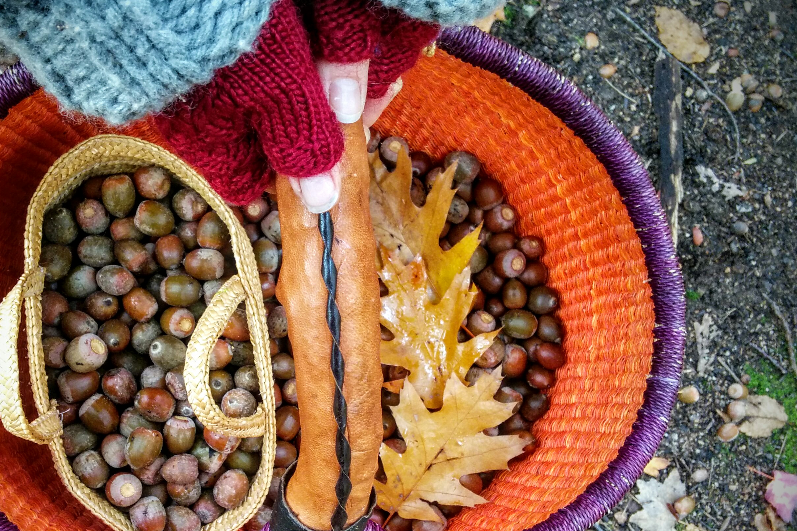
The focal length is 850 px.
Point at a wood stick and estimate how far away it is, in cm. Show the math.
Location: (669, 136)
Endpoints: (667, 53), (673, 243)
Apparent span = √((673 − 667)² + (243 − 53)²) = 190 px
Actual span ≈ 12.8 cm
Distance from the camera = focal length × actual span / apparent span = 850 × 12.8 / 190 = 57.3 cm
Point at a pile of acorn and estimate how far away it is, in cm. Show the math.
Location: (160, 297)
Endpoints: (45, 361), (555, 301)
Apparent span = √((555 − 45)² + (361 − 301)²) = 514 px
Actual span ≈ 27.6 cm
Distance from the camera = focal length × actual span / apparent span = 850 × 27.6 / 514 = 45.6 cm
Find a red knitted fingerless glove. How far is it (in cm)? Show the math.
Location: (259, 115)
Endpoints: (208, 179), (308, 44)
Apparent span = √((308 − 208)² + (179 − 44)²) = 168 px
Actual span ≈ 6.1 cm
Distance from the camera = focal length × actual span / apparent span = 850 × 6.1 / 168 = 30.9 cm
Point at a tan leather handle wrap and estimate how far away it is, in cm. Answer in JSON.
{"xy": [316, 338], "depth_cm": 31.4}
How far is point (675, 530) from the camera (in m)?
0.54
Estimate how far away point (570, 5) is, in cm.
57.3
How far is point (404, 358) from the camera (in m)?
0.47
